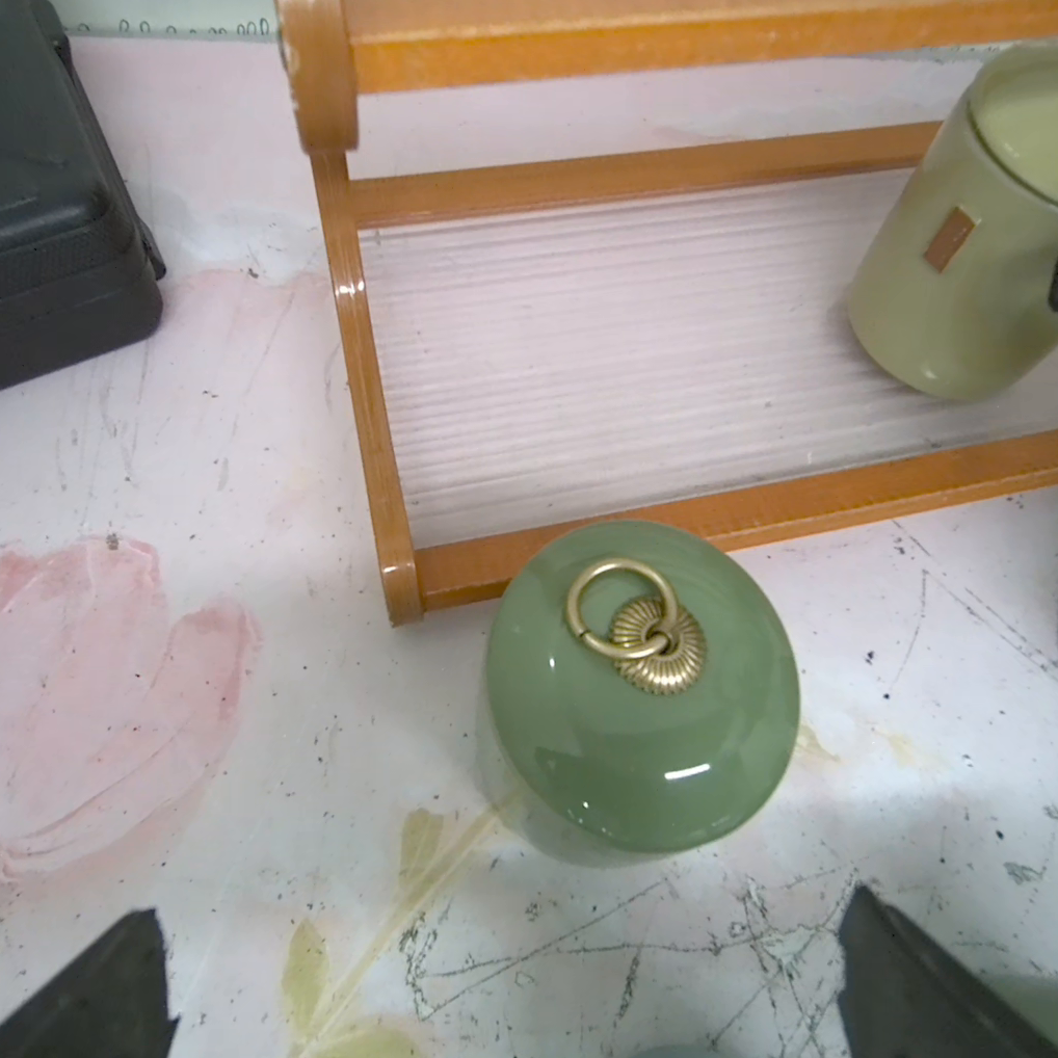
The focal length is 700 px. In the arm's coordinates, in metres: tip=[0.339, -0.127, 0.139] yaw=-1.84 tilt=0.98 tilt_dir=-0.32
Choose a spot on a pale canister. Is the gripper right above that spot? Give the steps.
Pale canister: at (1024, 239)
Where the gripper would land: (478, 960)
Offset right in the picture ≈ 0.165 m
Offset up in the picture ≈ 0.187 m
Picture right, in the arm's axes = (cos(yaw), sin(yaw)) = (cos(-1.84), sin(-1.84)) = (-0.266, -0.964)
Picture up, in the arm's axes = (-sin(yaw), cos(yaw)) = (0.964, -0.266)
Move = offset right × picture right + offset up × picture up = 0.165 × (-0.266, -0.964) + 0.187 × (0.964, -0.266) = (0.136, -0.209) m
Target = tip + move = (0.339, -0.127) + (0.136, -0.209) = (0.475, -0.336) m
Distance to move = √(0.136² + (-0.209)²) = 0.249 m
Lined up (within 0.02 m)? 0.249 ≥ 0.02, so no
